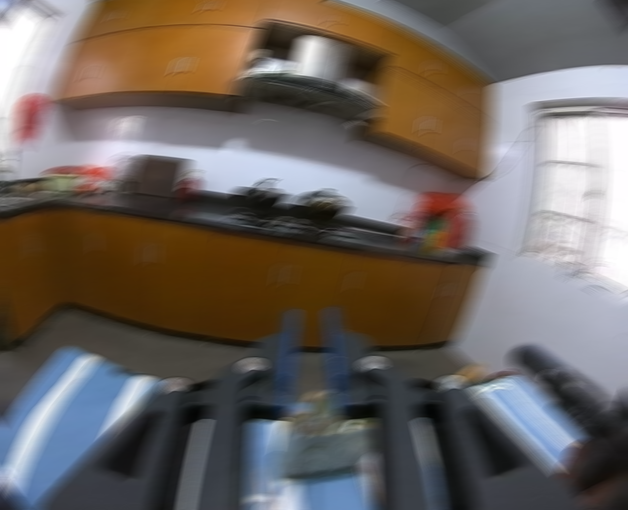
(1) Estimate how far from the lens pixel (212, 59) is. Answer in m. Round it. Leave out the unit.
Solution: 1.1
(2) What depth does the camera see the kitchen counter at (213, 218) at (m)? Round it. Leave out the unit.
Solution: 1.3
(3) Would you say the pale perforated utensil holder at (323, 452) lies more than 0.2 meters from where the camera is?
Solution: yes
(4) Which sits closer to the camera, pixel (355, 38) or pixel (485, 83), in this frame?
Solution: pixel (355, 38)
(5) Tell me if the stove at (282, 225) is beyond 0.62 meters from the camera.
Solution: yes
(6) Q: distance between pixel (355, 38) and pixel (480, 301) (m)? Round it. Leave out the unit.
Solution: 2.2
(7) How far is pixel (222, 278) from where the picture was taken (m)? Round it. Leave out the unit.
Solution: 1.3
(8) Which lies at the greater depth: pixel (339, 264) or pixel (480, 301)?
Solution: pixel (480, 301)
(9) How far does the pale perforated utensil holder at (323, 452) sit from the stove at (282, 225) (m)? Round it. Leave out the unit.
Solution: 1.3
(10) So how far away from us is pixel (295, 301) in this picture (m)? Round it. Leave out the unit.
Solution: 1.5
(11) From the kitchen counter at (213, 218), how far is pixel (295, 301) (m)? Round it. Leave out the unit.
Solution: 0.7
